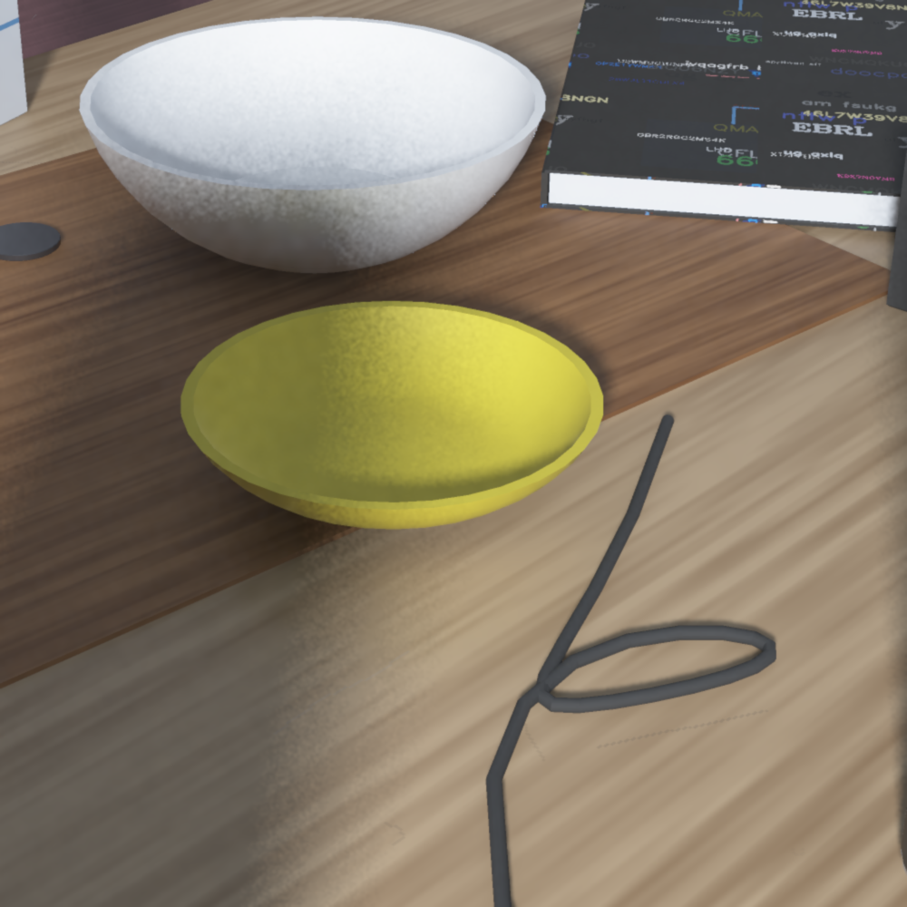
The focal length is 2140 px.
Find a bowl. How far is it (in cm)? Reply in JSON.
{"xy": [311, 134], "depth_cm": 67.5}
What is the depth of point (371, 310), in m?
0.55
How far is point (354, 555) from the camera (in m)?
0.49
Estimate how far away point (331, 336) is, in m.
0.55
